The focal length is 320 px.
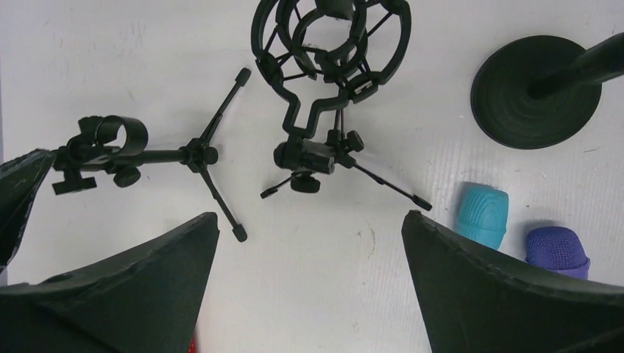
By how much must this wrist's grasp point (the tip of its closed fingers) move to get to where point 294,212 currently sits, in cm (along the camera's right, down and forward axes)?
(-2.1, 2.3, 24.5)

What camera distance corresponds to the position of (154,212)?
0.450 metres

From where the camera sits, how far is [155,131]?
0.437m

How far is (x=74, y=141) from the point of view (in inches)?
8.97

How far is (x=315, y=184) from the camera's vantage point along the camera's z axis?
23.3cm

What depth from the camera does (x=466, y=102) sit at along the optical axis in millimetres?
333

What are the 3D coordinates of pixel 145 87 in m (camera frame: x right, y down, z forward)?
(-0.230, -0.126, 0.434)

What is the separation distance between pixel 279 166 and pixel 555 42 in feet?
0.982

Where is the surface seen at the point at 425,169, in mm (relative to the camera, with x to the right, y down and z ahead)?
(125, -11, 350)

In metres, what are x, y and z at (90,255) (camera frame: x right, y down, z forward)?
(-0.345, 0.118, 0.489)

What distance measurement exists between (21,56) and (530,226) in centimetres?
73.6

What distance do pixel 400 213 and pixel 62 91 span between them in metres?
0.518

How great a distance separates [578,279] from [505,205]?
0.858 ft

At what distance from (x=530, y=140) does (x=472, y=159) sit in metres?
0.054

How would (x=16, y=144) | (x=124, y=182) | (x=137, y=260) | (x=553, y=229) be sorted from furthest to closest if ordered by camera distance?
(x=16, y=144)
(x=553, y=229)
(x=124, y=182)
(x=137, y=260)

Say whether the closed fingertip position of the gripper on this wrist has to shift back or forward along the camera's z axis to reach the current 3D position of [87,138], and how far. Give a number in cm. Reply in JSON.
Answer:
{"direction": "forward", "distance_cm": 7.8}

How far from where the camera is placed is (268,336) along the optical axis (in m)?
0.420

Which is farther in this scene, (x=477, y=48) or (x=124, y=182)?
(x=477, y=48)

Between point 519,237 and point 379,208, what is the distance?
14.8 centimetres

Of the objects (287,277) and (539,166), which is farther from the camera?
(287,277)

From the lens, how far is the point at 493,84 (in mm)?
313

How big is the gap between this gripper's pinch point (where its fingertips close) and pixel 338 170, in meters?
0.230

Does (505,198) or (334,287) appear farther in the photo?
(334,287)

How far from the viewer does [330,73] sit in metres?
0.184

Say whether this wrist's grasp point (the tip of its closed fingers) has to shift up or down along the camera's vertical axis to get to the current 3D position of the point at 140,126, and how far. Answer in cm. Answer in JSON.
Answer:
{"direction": "up", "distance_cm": 5.5}

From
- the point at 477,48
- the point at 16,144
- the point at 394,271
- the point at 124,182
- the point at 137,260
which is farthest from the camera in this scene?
the point at 16,144

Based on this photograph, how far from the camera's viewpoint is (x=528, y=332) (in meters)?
0.064
